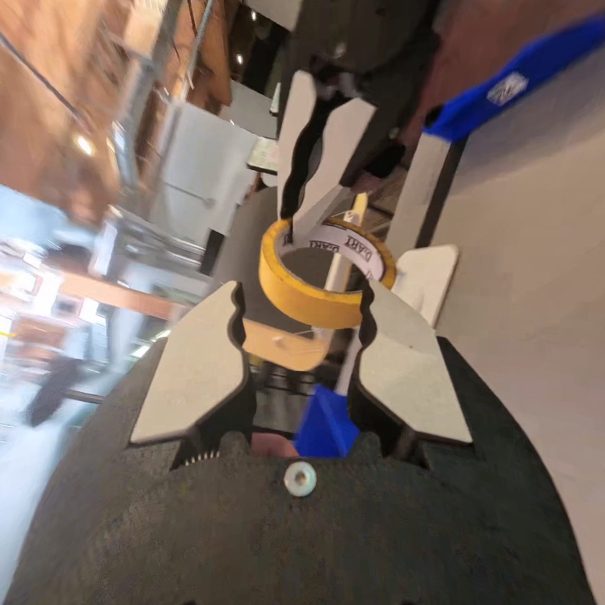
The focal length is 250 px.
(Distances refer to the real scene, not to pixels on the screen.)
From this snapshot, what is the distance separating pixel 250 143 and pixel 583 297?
5093 millimetres

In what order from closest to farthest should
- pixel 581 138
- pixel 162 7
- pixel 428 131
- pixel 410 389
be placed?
pixel 410 389 → pixel 581 138 → pixel 428 131 → pixel 162 7

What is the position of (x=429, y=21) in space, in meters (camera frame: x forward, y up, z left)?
(0.114, 0.127, -0.057)

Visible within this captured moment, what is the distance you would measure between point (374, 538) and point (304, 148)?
0.642 feet

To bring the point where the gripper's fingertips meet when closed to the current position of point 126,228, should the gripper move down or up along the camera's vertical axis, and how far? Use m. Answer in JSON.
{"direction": "up", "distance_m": 0.838}

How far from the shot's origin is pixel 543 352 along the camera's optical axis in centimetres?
25.4

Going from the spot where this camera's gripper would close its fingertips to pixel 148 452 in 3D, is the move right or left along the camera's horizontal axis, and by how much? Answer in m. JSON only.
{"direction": "left", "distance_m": 0.035}

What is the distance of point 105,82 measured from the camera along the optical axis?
3150 millimetres

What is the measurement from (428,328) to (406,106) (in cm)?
11.0

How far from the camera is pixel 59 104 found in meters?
2.270

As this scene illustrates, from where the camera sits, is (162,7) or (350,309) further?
(162,7)

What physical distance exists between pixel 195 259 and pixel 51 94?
2.377 m

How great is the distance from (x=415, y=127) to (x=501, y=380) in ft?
0.909

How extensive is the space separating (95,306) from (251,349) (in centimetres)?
301.0

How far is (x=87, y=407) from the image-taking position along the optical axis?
3182 mm

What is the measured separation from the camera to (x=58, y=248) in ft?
9.059

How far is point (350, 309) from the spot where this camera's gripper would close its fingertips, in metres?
0.033

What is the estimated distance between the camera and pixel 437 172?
1.741 ft

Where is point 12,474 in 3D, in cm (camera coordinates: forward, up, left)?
(245.4, -165.8, 280.4)

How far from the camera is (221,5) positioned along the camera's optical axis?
13.915 feet

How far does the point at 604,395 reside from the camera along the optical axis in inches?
8.07

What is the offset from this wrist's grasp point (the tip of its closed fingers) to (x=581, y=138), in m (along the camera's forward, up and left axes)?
(0.141, 0.173, -0.311)

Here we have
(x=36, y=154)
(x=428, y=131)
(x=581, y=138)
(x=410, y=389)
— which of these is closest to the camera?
(x=410, y=389)

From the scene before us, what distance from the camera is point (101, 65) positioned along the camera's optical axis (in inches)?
117.05

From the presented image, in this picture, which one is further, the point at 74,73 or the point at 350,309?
the point at 74,73

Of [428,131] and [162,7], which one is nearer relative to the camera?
[428,131]

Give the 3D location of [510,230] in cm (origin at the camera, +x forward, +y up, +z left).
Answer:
(32.9, 9.4, -27.1)
